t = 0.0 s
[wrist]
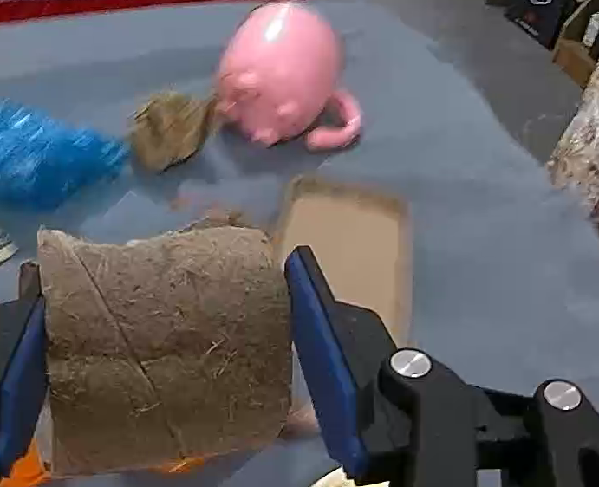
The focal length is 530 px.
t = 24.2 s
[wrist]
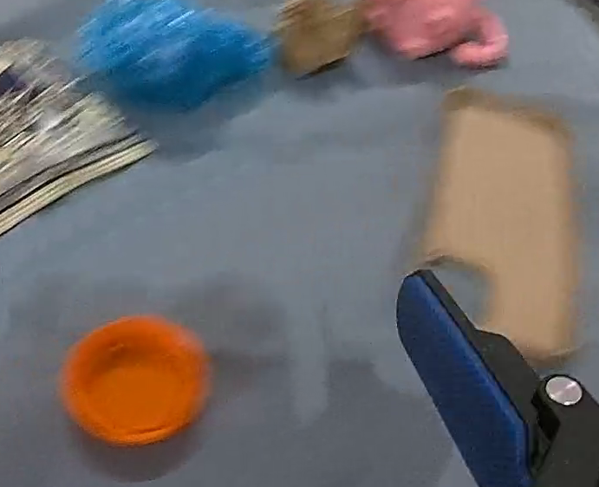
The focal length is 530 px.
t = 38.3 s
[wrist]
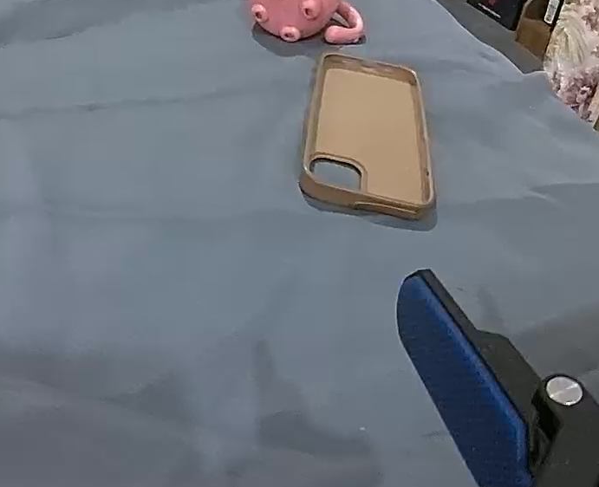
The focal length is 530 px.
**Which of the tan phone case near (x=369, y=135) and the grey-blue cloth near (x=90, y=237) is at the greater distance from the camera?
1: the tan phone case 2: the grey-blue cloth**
1

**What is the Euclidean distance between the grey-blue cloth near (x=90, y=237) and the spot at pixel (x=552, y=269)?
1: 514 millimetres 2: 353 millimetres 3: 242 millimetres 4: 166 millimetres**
3

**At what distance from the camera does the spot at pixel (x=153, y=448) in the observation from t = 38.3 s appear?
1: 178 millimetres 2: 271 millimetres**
1

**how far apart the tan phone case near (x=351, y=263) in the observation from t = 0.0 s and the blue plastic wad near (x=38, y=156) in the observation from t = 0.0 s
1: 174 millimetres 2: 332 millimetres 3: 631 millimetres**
1

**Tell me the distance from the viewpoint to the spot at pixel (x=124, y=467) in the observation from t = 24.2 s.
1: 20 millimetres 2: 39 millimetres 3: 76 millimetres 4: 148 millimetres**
4

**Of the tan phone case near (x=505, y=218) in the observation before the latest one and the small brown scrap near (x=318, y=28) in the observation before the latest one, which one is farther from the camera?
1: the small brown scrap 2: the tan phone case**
1

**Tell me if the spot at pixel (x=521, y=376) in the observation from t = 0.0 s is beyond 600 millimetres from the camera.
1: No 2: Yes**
1

